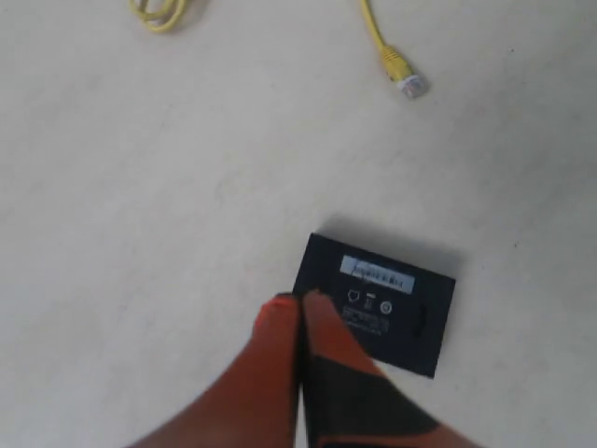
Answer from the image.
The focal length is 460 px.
**Question:** Give me the depth of the small white label strip seen at 377,275.
**Answer:** 25.1 cm

**Question:** Along the viewing direction, how far away is point 87,367?
**Answer:** 25.9 cm

**Question:** How far is it from the small white label strip seen at 377,275 over to point 286,303?
**Answer:** 15.3 cm

